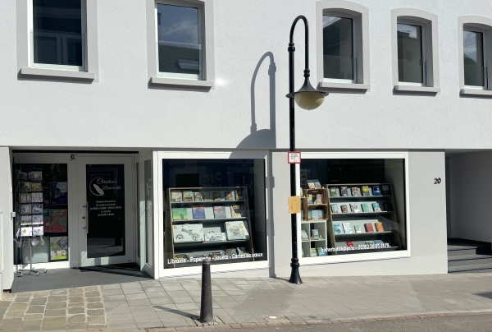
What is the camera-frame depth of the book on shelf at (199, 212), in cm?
1053.9
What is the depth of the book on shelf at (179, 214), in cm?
1030.5
